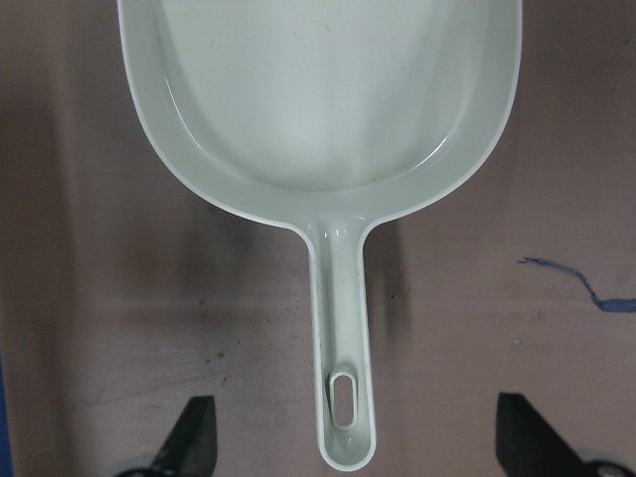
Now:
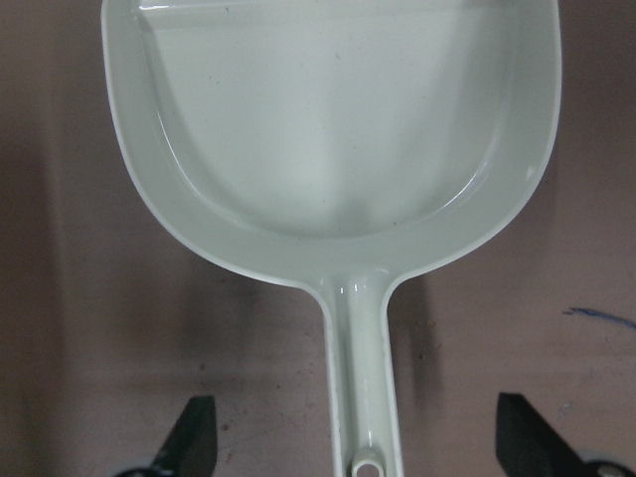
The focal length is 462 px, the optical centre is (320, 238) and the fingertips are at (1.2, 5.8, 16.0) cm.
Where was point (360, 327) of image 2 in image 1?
[339, 264]
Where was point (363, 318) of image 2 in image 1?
[342, 257]
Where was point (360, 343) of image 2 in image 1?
[339, 277]
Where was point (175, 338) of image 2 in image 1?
[177, 276]
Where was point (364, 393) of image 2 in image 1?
[341, 318]
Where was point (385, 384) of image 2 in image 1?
[359, 310]
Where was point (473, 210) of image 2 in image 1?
[441, 168]
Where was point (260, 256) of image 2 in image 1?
[257, 204]
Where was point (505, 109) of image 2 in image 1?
[473, 81]
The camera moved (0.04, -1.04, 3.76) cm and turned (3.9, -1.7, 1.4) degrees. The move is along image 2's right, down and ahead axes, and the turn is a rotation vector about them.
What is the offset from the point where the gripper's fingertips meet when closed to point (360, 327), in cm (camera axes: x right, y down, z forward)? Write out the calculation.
Same point in image 1: (339, 264)
Lens distortion: small
Without the rotation = (339, 264) rotated by (-3.9, 1.7, -1.4) degrees = (354, 295)
Shift in y = 295 - 327 = -32 px
Pixels from centre = 295 - 238 = 57 px
Depth = (focal length · move down - pixels from centre · move ahead) / shift = (462 · (-1.04) - 57 · 3.76) / (-32) = (-480.48 - 214.32) / (-32) = -694.8 / (-32) = 21.7 cm
Right of the camera = (x - centre x) · depth / focal length = (360 - 320) · 21.7 / 462 = 1.9 cm
Down from the camera = (y - centre y) · depth / focal length = (327 - 238) · 21.7 / 462 = 4.2 cm
Offset = (right, down, depth) - fingertips = (1.9, 4.2, 21.7) - (1.2, 5.8, 16.0) = (0.7, -1.6, 5.7) cm
Between the fingers? no
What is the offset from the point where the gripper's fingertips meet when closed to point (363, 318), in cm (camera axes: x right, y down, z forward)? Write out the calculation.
Same point in image 1: (342, 257)
Lens distortion: small
Without the rotation = (342, 257) rotated by (-3.9, 1.7, -1.4) degrees = (357, 288)
Shift in y = 288 - 318 = -30 px
Pixels from centre = 288 - 238 = 50 px
Depth = (focal length · move down - pixels from centre · move ahead) / shift = (462 · (-1.04) - 50 · 3.76) / (-30) = (-480.48 - 188) / (-30) = -668.48 / (-30) = 22.3 cm
Right of the camera = (x - centre x) · depth / focal length = (363 - 320) · 22.3 / 462 = 2.1 cm
Down from the camera = (y - centre y) · depth / focal length = (318 - 238) · 22.3 / 462 = 3.9 cm
Offset = (right, down, depth) - fingertips = (2.1, 3.9, 22.3) - (1.2, 5.8, 16.0) = (0.9, -1.9, 6.3) cm
Between the fingers? no
